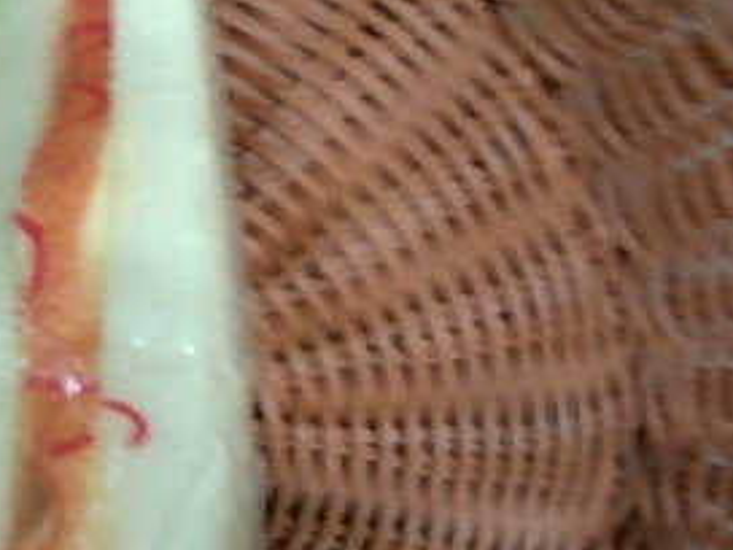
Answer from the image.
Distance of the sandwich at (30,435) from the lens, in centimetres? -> about 11 centimetres
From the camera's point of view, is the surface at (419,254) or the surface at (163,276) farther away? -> the surface at (419,254)
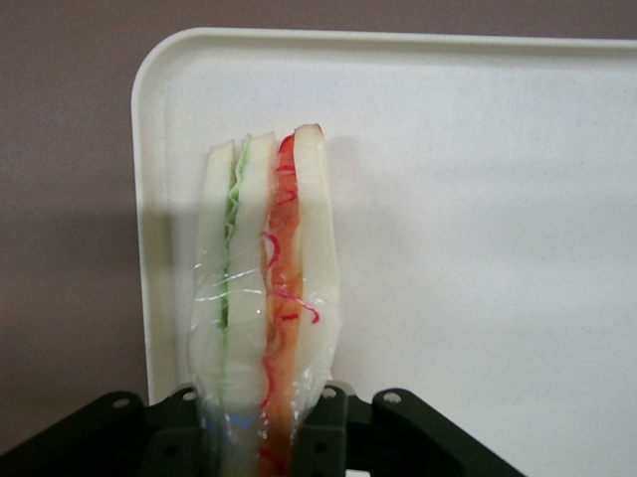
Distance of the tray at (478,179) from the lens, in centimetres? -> about 18 centimetres
